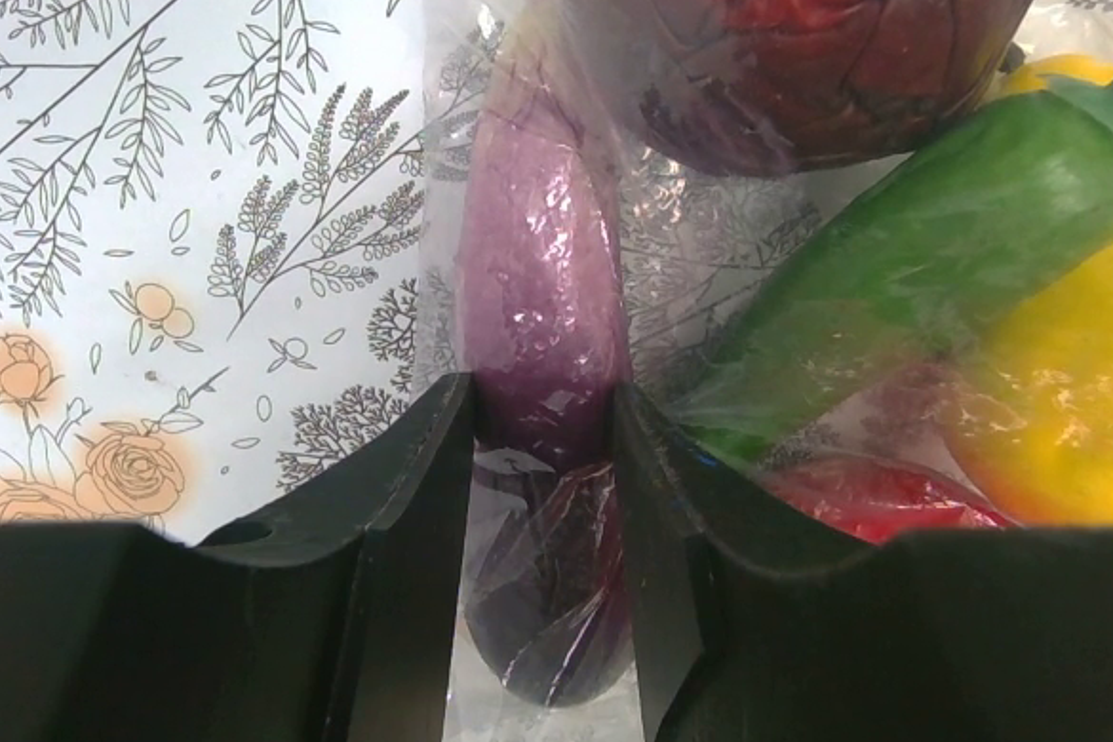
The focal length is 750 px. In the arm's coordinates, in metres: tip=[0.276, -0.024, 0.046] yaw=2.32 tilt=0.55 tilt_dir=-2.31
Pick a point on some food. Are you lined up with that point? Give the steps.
Food: at (781, 8)
Where the gripper would land: (541, 395)
Error right in the picture ~ 0.034 m
Error up in the picture ~ 0.071 m
Picture right, in the arm's axes = (cos(yaw), sin(yaw)) = (cos(2.32), sin(2.32)) = (-0.681, 0.732)
Picture up, in the arm's axes = (-sin(yaw), cos(yaw)) = (-0.732, -0.681)
Move = error right * picture right + error up * picture up = 0.034 * (-0.681, 0.732) + 0.071 * (-0.732, -0.681) = (-0.075, -0.023) m
Goal = tip + move = (0.276, -0.024) + (-0.075, -0.023) = (0.201, -0.047) m
Length of the move = sqrt((-0.075)**2 + (-0.023)**2) = 0.078 m
Lined up (within 0.02 m)? 0.078 >= 0.02, so no
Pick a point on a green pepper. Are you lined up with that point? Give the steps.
Green pepper: at (1030, 185)
Where the gripper would land: (541, 395)
Error right in the picture ~ 0.070 m
Error up in the picture ~ 0.049 m
Picture right, in the arm's axes = (cos(yaw), sin(yaw)) = (cos(2.32), sin(2.32)) = (-0.681, 0.732)
Picture up, in the arm's axes = (-sin(yaw), cos(yaw)) = (-0.732, -0.681)
Move = error right * picture right + error up * picture up = 0.070 * (-0.681, 0.732) + 0.049 * (-0.732, -0.681) = (-0.084, 0.018) m
Goal = tip + move = (0.276, -0.024) + (-0.084, 0.018) = (0.192, -0.006) m
Length of the move = sqrt((-0.084)**2 + 0.018**2) = 0.086 m
Lined up (within 0.02 m)? 0.086 >= 0.02, so no
